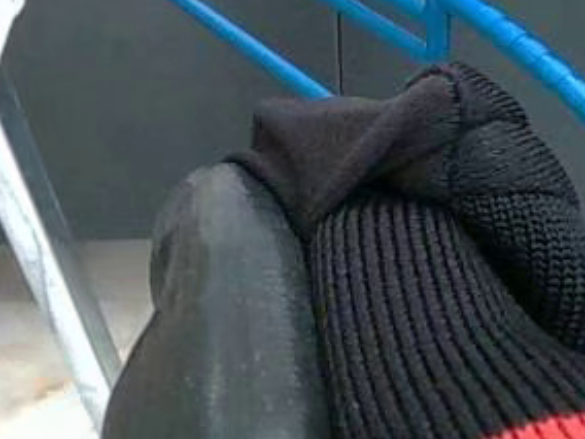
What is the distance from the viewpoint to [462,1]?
21.8cm

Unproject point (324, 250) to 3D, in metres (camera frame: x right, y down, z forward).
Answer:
(0.003, 0.003, 0.074)

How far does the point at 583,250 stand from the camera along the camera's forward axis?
0.243 ft

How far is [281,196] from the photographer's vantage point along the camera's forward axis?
0.275 ft

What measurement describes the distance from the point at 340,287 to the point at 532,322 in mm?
15

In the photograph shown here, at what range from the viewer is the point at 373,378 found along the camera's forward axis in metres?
0.064

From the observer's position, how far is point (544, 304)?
0.240 feet

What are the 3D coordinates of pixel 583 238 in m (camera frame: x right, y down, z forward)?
(0.025, 0.002, 0.075)

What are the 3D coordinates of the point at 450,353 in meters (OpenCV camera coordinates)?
(0.012, 0.010, 0.063)

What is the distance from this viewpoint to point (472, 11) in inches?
8.47

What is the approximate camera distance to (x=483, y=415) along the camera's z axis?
6.1cm

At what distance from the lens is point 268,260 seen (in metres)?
0.074

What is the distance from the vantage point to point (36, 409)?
1.026m
